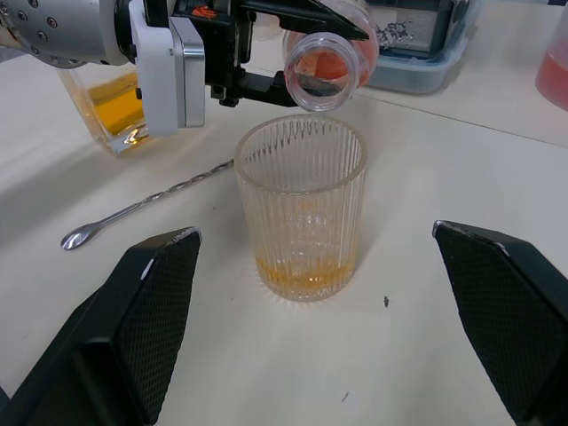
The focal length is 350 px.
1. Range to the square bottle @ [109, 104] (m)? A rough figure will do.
around 0.32 m
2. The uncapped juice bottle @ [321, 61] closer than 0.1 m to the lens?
no
